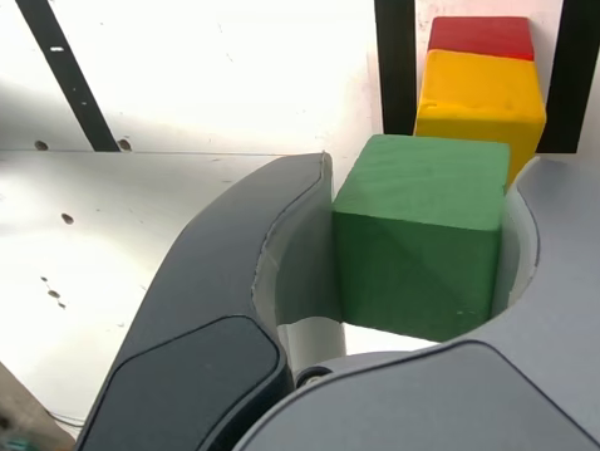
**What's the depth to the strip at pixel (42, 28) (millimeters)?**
269 mm

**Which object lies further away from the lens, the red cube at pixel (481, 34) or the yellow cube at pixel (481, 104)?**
the red cube

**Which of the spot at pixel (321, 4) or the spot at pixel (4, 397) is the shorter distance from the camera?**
the spot at pixel (321, 4)

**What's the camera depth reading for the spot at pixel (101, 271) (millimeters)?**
418 mm

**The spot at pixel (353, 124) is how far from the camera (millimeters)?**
260 mm

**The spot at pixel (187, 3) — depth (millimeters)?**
237 mm

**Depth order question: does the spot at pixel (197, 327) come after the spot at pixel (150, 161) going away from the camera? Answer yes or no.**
no

